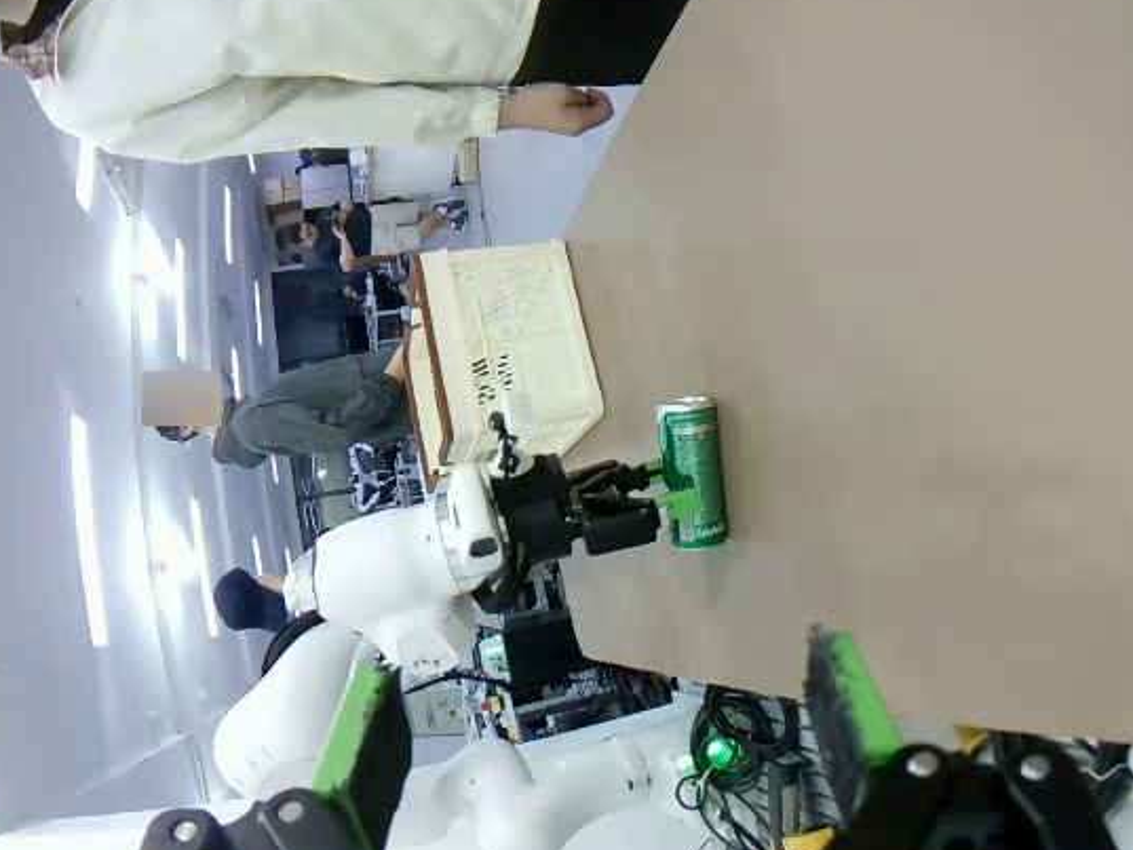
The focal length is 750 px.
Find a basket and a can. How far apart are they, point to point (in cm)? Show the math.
Basket: at (496, 330), depth: about 92.8 cm
Can: at (688, 420), depth: about 66.7 cm
Offset across the image: about 24.9 cm
Depth offset = 92.8 - 66.7 = 26.1 cm
Total distance = sqrt(offset across the image^2 + depth offset^2) = sqrt(24.9^2 + 26.1^2) = 36.1 cm
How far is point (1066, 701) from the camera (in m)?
0.34
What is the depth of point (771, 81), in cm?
50.2
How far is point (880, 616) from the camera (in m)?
0.49
